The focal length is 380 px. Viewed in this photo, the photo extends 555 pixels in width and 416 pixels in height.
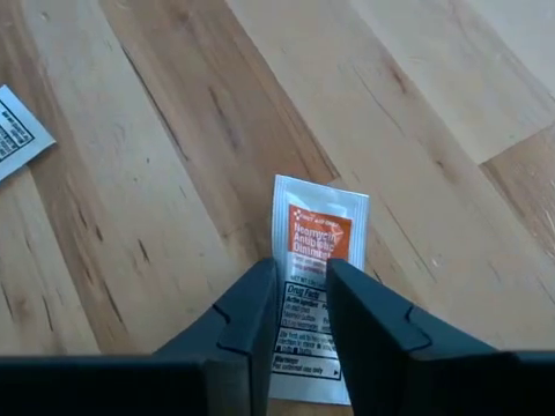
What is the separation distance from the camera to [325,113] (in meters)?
0.133

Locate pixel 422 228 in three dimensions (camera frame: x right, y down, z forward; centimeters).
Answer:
(4.7, 0.7, 12.5)

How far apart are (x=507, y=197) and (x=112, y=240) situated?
0.132m

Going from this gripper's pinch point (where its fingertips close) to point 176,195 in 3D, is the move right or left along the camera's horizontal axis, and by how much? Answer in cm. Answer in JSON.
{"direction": "left", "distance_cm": 3.9}

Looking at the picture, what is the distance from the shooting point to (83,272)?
0.109 meters

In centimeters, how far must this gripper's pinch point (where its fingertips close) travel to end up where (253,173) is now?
3.7

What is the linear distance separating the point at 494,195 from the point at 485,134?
0.077 ft

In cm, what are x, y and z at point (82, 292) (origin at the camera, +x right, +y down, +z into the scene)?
(-5.7, 2.5, 10.8)

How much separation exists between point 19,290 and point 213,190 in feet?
0.210

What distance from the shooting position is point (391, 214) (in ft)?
0.410

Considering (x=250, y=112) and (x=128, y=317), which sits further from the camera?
(x=250, y=112)

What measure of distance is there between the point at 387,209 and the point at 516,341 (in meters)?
0.056

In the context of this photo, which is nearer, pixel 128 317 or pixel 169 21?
pixel 128 317

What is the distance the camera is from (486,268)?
0.404ft

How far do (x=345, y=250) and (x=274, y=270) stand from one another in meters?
0.029

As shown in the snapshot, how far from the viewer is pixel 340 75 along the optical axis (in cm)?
13.9

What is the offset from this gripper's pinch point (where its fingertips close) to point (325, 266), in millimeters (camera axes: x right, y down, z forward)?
(7, -2, 2)

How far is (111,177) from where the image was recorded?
11.9 cm

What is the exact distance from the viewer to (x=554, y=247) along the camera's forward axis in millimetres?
128

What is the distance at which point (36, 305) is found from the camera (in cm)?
10.5

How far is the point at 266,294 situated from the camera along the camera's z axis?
8.1cm

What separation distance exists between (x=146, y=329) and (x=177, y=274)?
0.71 inches

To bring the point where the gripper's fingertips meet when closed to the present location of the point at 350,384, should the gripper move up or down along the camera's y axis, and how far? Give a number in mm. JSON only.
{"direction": "down", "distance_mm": 21}

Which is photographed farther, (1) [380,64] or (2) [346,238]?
(1) [380,64]

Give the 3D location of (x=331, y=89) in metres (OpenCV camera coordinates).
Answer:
(0.019, -0.043, 0.137)
